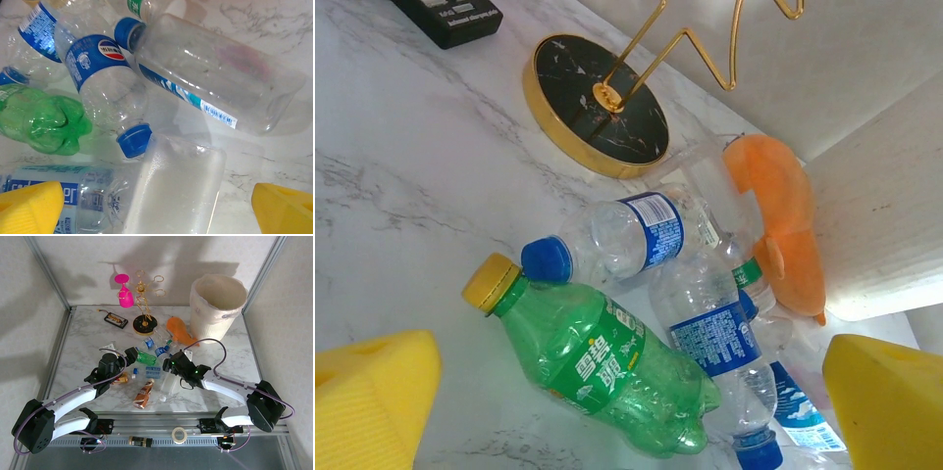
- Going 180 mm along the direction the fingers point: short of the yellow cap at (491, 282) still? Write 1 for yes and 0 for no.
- 0
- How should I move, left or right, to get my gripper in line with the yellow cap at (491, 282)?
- left
